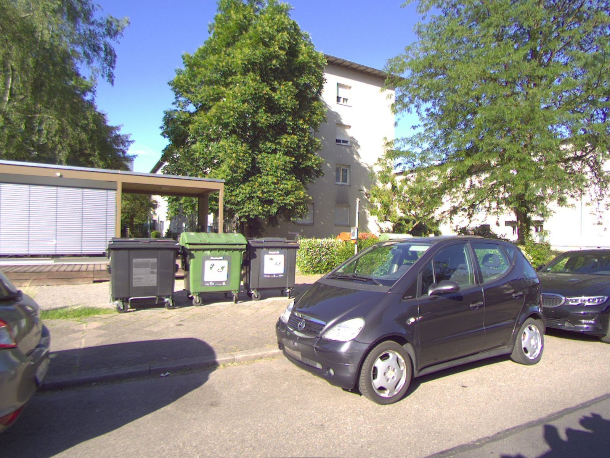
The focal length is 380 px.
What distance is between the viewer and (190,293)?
755cm

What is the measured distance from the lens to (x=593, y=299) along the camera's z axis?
18.6ft

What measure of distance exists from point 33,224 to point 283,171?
421 inches

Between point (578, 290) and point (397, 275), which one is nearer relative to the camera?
point (397, 275)

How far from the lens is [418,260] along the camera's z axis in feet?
13.4

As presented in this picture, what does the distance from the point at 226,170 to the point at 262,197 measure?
221 centimetres

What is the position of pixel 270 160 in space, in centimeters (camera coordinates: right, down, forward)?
(-166, -317, 1813)

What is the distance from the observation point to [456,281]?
440 cm

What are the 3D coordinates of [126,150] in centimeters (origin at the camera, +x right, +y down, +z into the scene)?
(-2212, -930, 4686)

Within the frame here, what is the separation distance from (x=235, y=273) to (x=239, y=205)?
10306 mm

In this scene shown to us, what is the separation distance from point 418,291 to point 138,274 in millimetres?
5139

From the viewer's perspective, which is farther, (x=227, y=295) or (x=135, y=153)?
(x=135, y=153)

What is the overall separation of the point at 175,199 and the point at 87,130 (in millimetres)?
5179

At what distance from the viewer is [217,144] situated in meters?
18.4

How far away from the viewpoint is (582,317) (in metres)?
5.72

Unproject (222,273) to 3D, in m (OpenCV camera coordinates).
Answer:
(-1.70, 0.88, 7.73)

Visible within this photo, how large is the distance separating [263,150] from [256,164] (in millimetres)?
742

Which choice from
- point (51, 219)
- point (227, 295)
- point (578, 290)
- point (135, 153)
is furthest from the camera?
point (135, 153)

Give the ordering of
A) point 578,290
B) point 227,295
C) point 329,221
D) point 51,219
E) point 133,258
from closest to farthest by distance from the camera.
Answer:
point 578,290 < point 133,258 < point 227,295 < point 51,219 < point 329,221

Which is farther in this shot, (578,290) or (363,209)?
(363,209)

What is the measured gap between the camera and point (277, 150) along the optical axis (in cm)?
1863

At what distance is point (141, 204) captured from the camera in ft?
97.8

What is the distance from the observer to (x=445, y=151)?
59.0 ft
